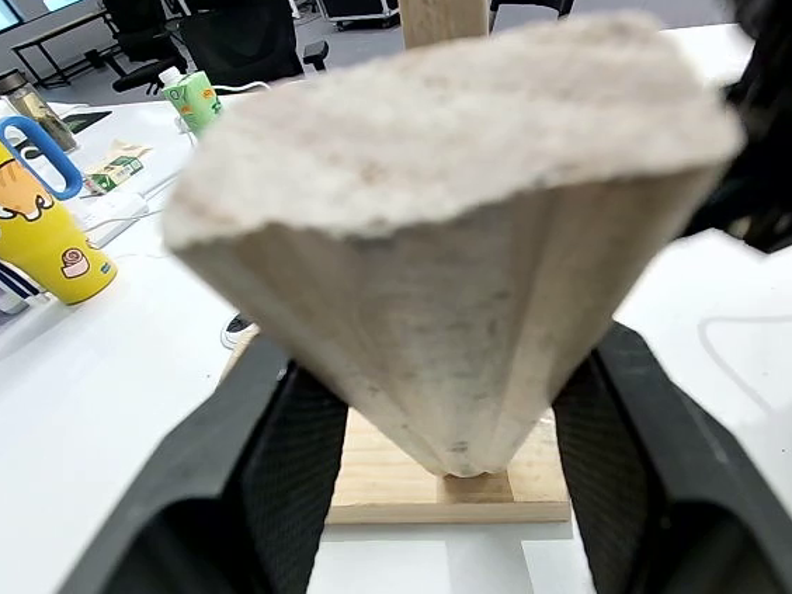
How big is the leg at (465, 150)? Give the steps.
Physical size: about 5.5 cm
Edges: (305, 366), (561, 22)
Size in pixels = sqrt((561 - 305)^2 + (366 - 22)^2) = 429 px
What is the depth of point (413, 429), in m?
0.088
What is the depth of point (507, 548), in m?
0.193
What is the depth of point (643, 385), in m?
0.060
